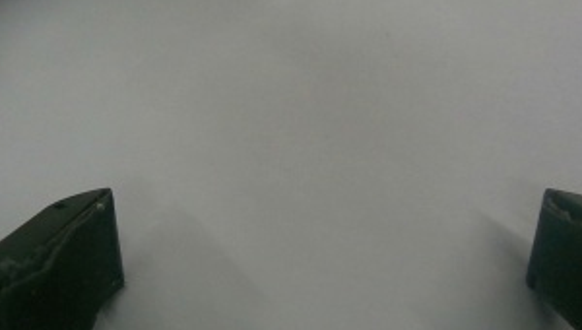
Quick one: depth of pixel column 227, row 286? Maybe 96 mm.
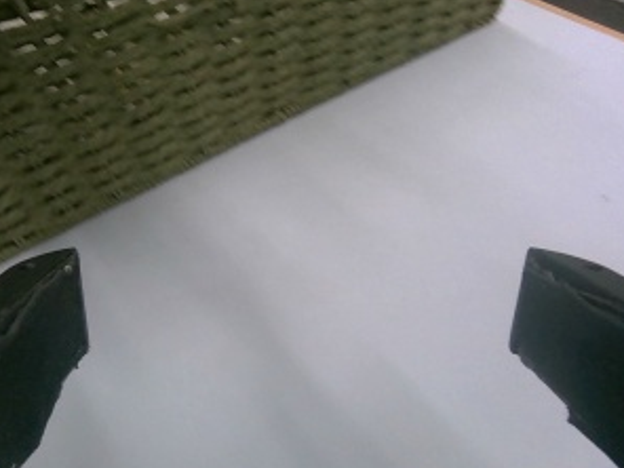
Quick one: depth of pixel column 66, row 55? Maybe 169 mm.
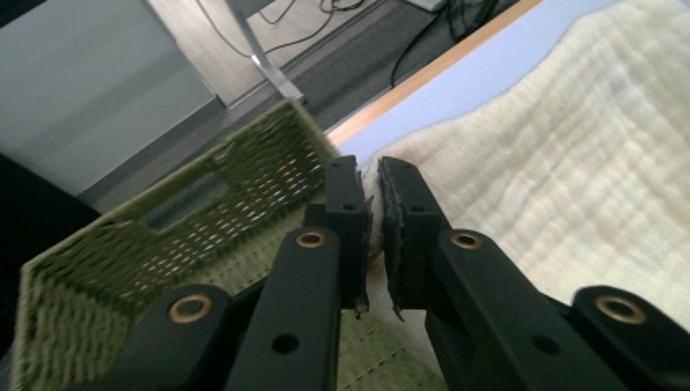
Quick one: depth of pixel column 160, row 72? Maybe 1363 mm.
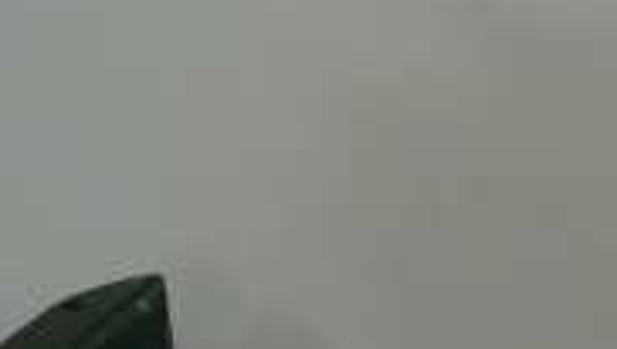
Quick one: depth of pixel column 137, row 330? Maybe 82 mm.
